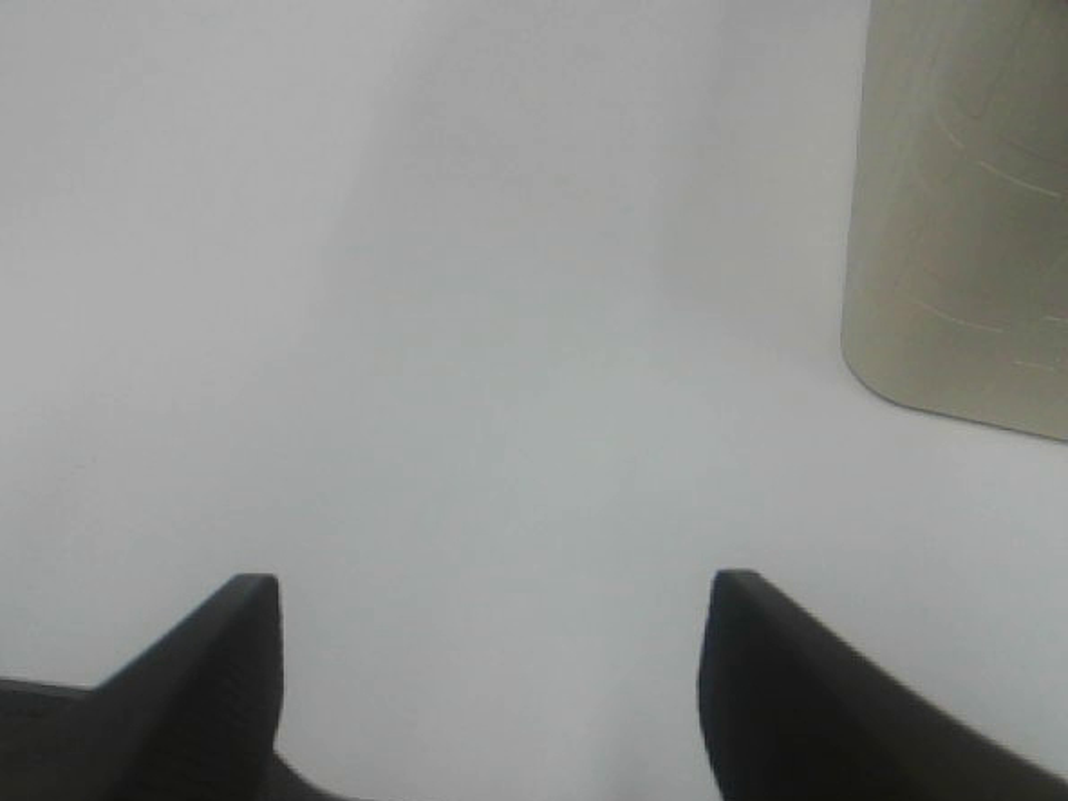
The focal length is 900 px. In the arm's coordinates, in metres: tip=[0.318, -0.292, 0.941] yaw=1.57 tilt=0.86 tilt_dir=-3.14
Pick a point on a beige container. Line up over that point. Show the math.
Beige container: pixel (956, 245)
Going straight down, the gripper lands at: (477, 794)
Gap right in the picture ≈ 0.160 m
Gap up in the picture ≈ 0.162 m
Picture right, in the arm's axes = (cos(yaw), sin(yaw)) = (cos(1.57), sin(1.57)) = (0.001, 1.000)
Picture up, in the arm's axes = (-sin(yaw), cos(yaw)) = (-1.000, 0.001)
Move = gap right · picture right + gap up · picture up = 0.160 · (0.001, 1.000) + 0.162 · (-1.000, 0.001) = (-0.162, 0.160) m
New position = tip + move = (0.318, -0.292) + (-0.162, 0.160) = (0.156, -0.132) m
Length of the move = √((-0.162)² + 0.160²) = 0.228 m
Already lined up (within 0.02 m)? 0.228 ≥ 0.02, so no
